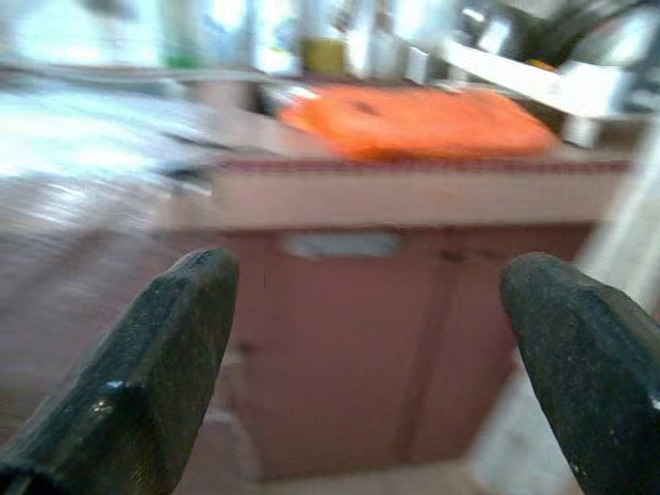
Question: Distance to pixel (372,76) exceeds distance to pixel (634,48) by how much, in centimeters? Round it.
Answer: 44

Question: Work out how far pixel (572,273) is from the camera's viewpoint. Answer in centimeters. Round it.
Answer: 8

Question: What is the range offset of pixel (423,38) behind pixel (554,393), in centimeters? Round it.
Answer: 83

